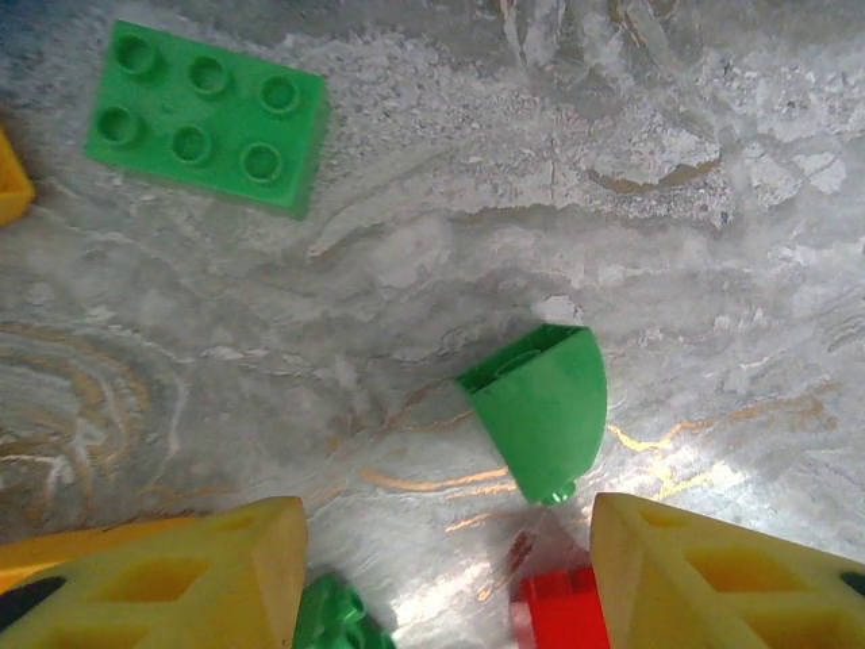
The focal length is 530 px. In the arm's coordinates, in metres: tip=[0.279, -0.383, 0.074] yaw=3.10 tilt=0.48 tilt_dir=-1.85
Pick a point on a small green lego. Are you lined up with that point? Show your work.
Small green lego: pixel (334, 621)
Spot straight below the gripper: (423, 455)
Gap right in the picture ≈ -0.024 m
Gap up in the picture ≈ -0.035 m
Picture right, in the arm's axes = (cos(yaw), sin(yaw)) = (cos(3.10), sin(3.10)) = (-0.999, 0.042)
Picture up, in the arm's axes = (-sin(yaw), cos(yaw)) = (-0.042, -0.999)
Move = gap right × picture right + gap up × picture up = -0.024 × (-0.999, 0.042) + (-0.035) × (-0.042, -0.999) = (0.025, 0.034) m
New position = tip + move = (0.279, -0.383) + (0.025, 0.034) = (0.304, -0.349) m
Distance to move = √(0.025² + 0.034²) = 0.042 m
Lined up (within 0.02 m)? 0.042 ≥ 0.02, so no
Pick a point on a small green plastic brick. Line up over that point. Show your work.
Small green plastic brick: pixel (191, 111)
Spot straight below the gripper: (423, 455)
Gap right in the picture ≈ -0.055 m
Gap up in the picture ≈ 0.085 m
Picture right, in the arm's axes = (cos(yaw), sin(yaw)) = (cos(3.10), sin(3.10)) = (-0.999, 0.042)
Picture up, in the arm's axes = (-sin(yaw), cos(yaw)) = (-0.042, -0.999)
Move = gap right × picture right + gap up × picture up = -0.055 × (-0.999, 0.042) + 0.085 × (-0.042, -0.999) = (0.051, -0.087) m
New position = tip + move = (0.279, -0.383) + (0.051, -0.087) = (0.330, -0.470) m
Distance to move = √(0.051² + (-0.087)²) = 0.101 m
Lined up already (within 0.02 m)? 0.101 ≥ 0.02, so no
